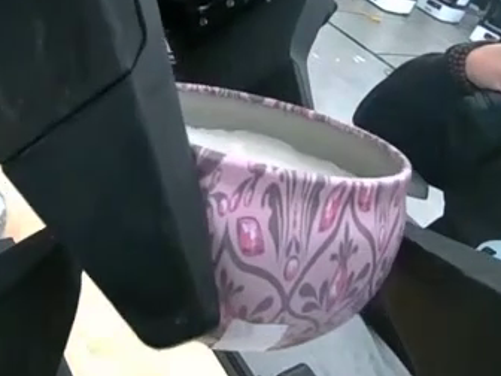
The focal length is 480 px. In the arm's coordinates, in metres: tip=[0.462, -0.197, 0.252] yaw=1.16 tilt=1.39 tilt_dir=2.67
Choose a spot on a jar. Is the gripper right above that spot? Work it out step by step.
Jar: at (304, 227)
Going straight down, the gripper lands: below the image
Error right in the image ~ 0.001 m
Error up in the image ~ -0.025 m (measured parallel to the ground, though from here the point appears above the landing spot)
Image right, in the arm's axes = (cos(yaw), sin(yaw)) = (cos(1.16), sin(1.16)) = (0.399, 0.917)
Image up, in the arm's axes = (-sin(yaw), cos(yaw)) = (-0.917, 0.399)
Move = error right * image right + error up * image up = 0.001 * (0.399, 0.917) + (-0.025) * (-0.917, 0.399) = (0.023, -0.009) m
New position = tip + move = (0.462, -0.197) + (0.023, -0.009) = (0.485, -0.206) m
Distance to move = sqrt(0.023**2 + (-0.009)**2) = 0.025 m
Lined up (within 0.02 m)? 0.025 >= 0.02, so no
